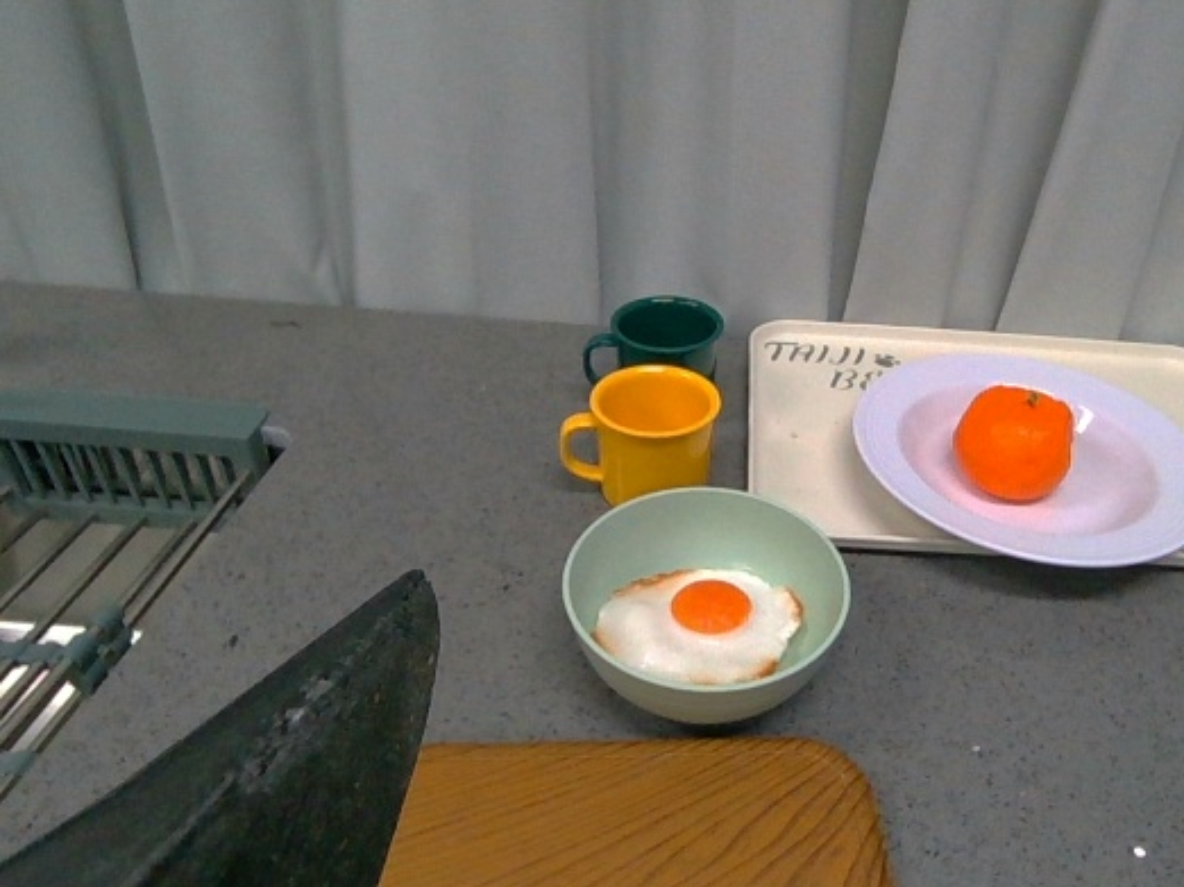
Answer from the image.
The width across the orange at (1015, 432) works out to 7.1 centimeters.
